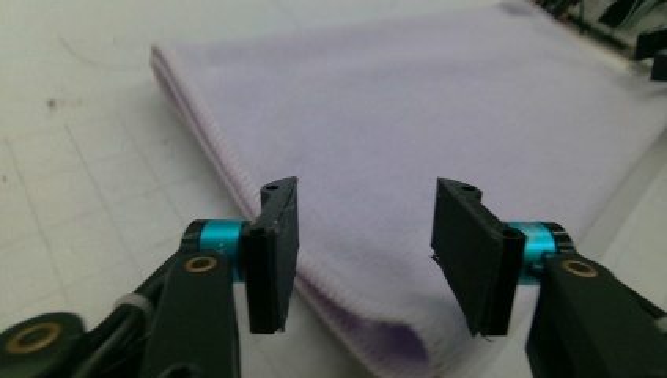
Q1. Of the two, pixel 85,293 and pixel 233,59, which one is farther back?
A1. pixel 233,59

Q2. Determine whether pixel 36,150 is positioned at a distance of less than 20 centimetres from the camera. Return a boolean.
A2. true

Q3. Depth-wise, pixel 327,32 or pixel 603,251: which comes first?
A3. pixel 603,251

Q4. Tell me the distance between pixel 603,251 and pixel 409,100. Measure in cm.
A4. 13.1 centimetres

